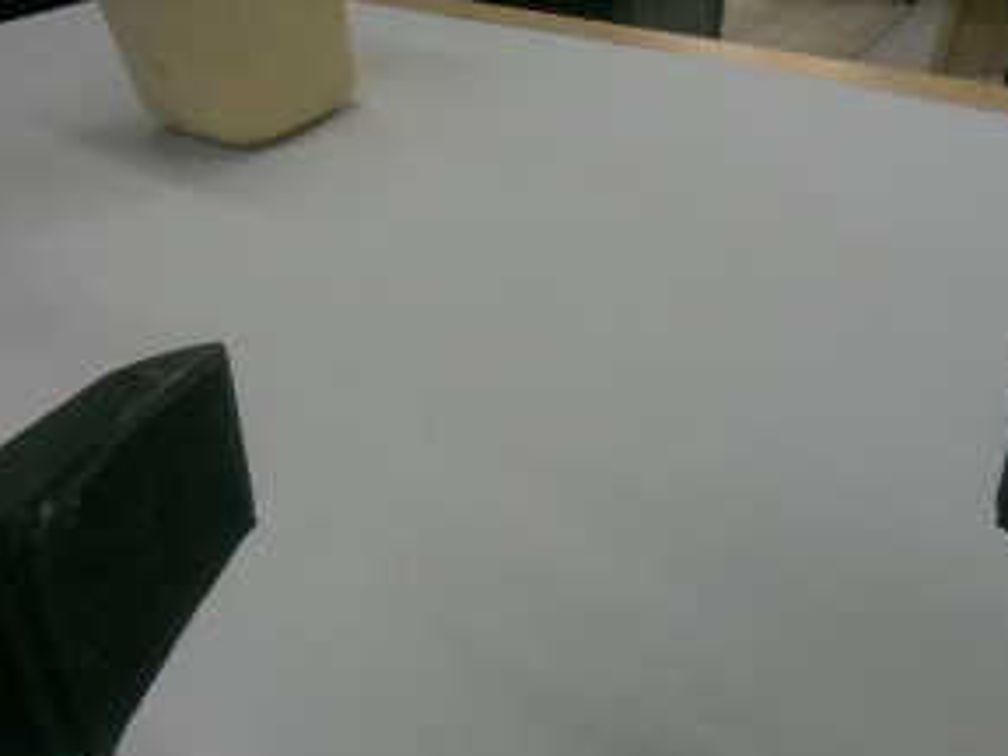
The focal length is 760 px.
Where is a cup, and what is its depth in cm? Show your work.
Pixel: (243, 50)
Edge pixels: (124, 57), (351, 57)
Size in pixels = 351 - 124 = 227 px
Real size: about 9.8 cm
Distance from the camera = focal length * real size / size in pixels = 760 * 9.8 / 227 = 32.8 cm
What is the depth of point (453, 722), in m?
0.14
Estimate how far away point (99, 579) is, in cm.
6.4
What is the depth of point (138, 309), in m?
0.26
